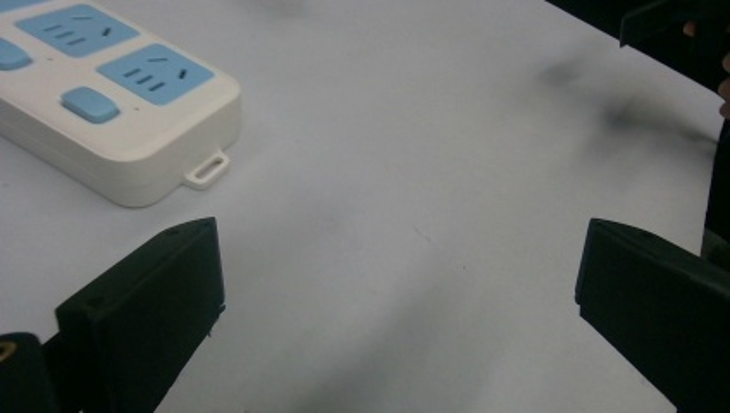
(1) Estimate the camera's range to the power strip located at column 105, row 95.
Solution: 14.5 cm.
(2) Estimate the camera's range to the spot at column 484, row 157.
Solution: 23.9 cm.
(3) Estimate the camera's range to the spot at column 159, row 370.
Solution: 6.5 cm.
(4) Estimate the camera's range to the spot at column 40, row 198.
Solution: 14.3 cm.
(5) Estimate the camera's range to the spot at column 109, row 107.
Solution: 14.1 cm.
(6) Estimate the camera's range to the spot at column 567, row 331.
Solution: 17.3 cm.
